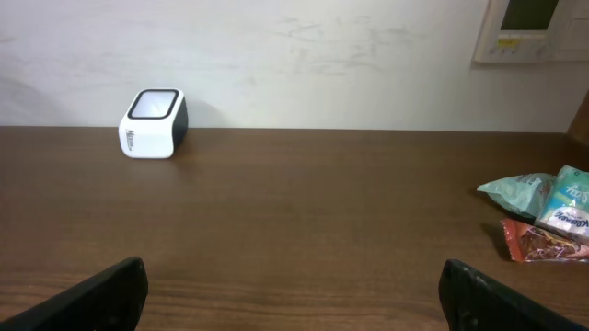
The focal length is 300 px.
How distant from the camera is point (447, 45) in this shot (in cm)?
54.7

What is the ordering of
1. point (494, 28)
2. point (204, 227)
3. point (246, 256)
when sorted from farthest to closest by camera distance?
point (494, 28) → point (204, 227) → point (246, 256)

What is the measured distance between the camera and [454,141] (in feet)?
1.910

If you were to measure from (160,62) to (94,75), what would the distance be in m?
0.141

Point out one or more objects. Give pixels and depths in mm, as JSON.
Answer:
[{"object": "scanner", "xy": [154, 124], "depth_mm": 490}, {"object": "wall panel", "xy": [536, 28], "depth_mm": 519}, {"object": "packets", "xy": [545, 213], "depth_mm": 341}]

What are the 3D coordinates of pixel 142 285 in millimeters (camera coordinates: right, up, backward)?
(-47, -38, -92)

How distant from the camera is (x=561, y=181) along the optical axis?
13.41 inches

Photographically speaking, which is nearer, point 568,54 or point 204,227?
point 204,227

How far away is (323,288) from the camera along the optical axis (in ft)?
0.942

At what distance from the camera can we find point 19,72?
0.583 meters

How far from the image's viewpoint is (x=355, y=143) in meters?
0.570

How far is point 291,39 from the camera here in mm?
547

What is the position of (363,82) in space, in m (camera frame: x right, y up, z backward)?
(0.141, 0.161, -0.583)

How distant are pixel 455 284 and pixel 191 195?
38.5 centimetres

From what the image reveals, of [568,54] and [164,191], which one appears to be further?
[568,54]

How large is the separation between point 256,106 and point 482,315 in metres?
0.571

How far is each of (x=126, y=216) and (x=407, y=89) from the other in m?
0.531

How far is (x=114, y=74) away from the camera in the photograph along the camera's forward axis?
58.2 cm
